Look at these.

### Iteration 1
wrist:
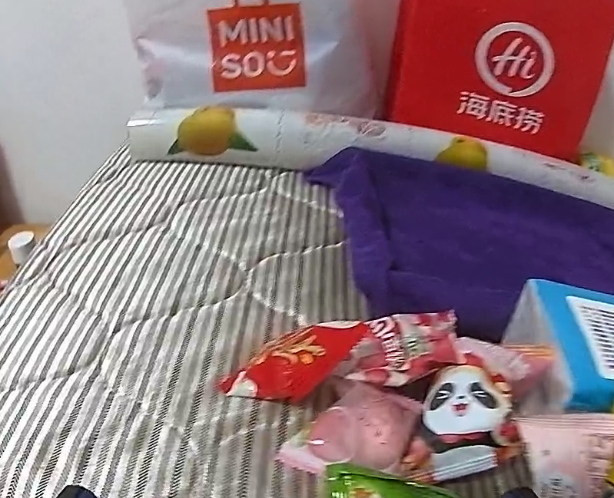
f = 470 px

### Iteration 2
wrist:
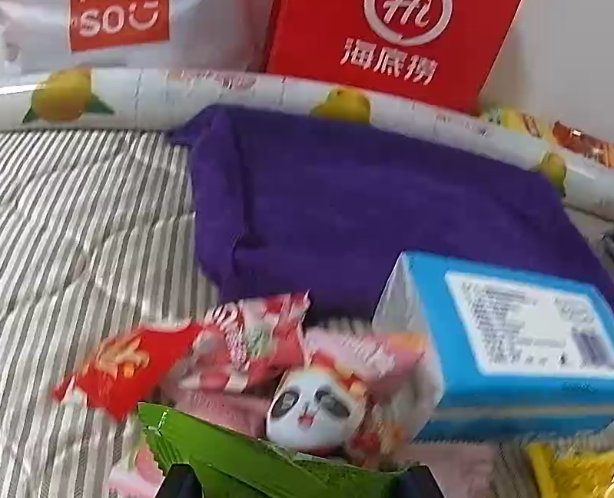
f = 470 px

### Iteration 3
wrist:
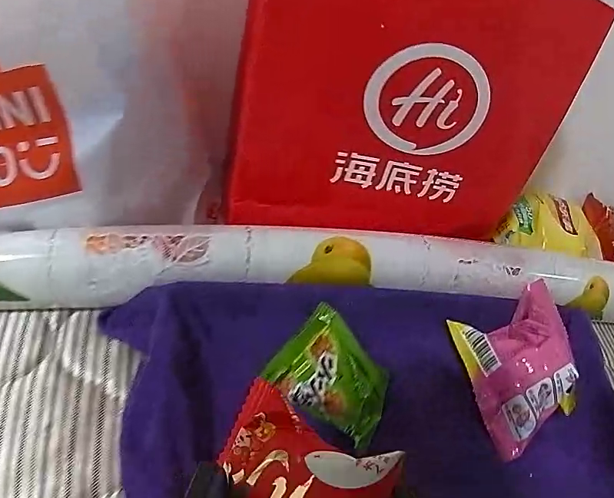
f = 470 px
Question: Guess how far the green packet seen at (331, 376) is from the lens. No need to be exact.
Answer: roughly 243 millimeters

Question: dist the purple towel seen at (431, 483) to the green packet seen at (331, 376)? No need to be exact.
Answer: roughly 96 millimeters

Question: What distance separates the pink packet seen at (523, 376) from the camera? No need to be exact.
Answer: roughly 278 millimeters

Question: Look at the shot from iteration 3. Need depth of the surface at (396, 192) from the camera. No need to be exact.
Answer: roughly 342 millimeters

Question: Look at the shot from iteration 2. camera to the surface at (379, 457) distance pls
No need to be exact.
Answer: roughly 177 millimeters

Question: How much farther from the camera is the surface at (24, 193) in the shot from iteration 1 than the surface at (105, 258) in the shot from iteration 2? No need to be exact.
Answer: 384 millimeters

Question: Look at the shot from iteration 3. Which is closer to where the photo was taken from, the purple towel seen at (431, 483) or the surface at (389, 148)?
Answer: the purple towel seen at (431, 483)

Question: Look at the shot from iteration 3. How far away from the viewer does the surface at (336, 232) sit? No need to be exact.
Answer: roughly 308 millimeters

